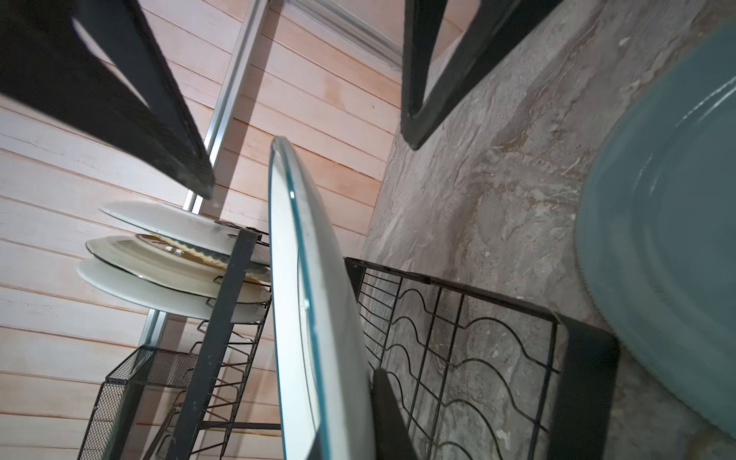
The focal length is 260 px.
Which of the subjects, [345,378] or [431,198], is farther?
[431,198]

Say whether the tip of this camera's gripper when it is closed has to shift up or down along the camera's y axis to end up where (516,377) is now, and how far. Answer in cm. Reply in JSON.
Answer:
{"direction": "down", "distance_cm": 5.9}

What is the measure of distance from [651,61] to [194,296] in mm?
416

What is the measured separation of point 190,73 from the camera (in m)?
0.533

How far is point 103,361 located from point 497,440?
69.5cm

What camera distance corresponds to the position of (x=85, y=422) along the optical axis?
1.645ft

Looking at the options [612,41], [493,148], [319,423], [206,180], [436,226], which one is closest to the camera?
[319,423]

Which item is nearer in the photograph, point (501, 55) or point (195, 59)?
point (501, 55)

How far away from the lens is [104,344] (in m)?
0.510

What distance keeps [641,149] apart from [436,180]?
254mm

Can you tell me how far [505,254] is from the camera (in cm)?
25.9

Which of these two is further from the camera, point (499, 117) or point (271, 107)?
point (271, 107)

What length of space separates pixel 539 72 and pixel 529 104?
0.117 ft

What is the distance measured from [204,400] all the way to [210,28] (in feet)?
2.122

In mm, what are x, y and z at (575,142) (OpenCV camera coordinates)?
(188, -78, 225)

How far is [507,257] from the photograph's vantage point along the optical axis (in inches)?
10.07

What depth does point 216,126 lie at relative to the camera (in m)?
0.515

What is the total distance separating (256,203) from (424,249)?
398 mm

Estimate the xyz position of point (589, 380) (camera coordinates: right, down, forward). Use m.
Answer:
(0.125, 0.073, 0.140)

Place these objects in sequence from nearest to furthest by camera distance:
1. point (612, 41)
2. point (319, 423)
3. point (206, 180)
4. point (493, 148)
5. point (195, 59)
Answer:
point (319, 423), point (206, 180), point (612, 41), point (493, 148), point (195, 59)

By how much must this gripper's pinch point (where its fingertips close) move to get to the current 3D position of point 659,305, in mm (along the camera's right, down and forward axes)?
(169, -15, 51)

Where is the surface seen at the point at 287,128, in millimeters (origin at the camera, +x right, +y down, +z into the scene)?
(-171, -237, 600)

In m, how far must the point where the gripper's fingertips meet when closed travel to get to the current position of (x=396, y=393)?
0.308

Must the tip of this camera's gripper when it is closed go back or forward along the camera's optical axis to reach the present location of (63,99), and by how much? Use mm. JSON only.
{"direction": "back", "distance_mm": 42}

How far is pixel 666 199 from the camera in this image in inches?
6.27

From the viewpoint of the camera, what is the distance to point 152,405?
53.3 cm

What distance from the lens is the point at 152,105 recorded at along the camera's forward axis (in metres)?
0.087
